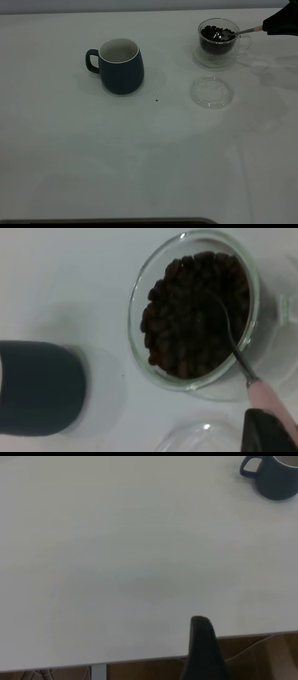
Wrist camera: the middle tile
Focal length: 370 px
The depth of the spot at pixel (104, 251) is 15.2 inches.
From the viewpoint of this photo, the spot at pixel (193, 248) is 8.9 inches away.
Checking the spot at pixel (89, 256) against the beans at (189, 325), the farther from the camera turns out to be the spot at pixel (89, 256).
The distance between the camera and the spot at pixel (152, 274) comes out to 9.3 inches.
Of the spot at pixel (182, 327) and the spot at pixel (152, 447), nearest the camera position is the spot at pixel (182, 327).
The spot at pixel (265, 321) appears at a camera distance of 9.8 inches.
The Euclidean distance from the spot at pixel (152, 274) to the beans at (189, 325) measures 1.8 inches.
